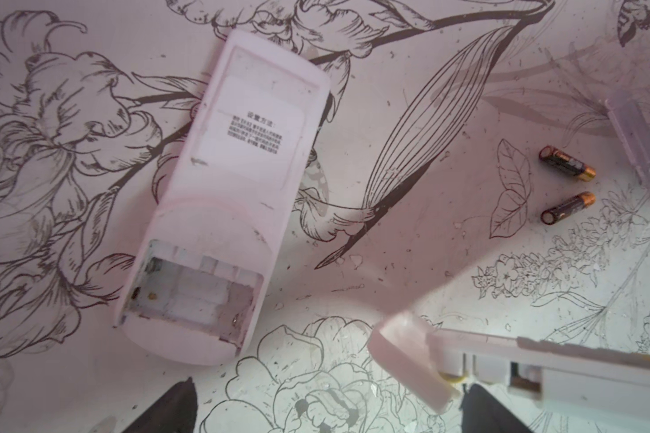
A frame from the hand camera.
[request] Using clock directions with 12 straight ahead, is the remote nearer 9 o'clock or 3 o'clock for someone in front of the camera facing it?
A) 3 o'clock
B) 9 o'clock
[reply] A
[request] If I flick the remote sideways toward whichever left-or-right border of the image is farthest, does it go right or left?
A) left
B) right
[reply] B
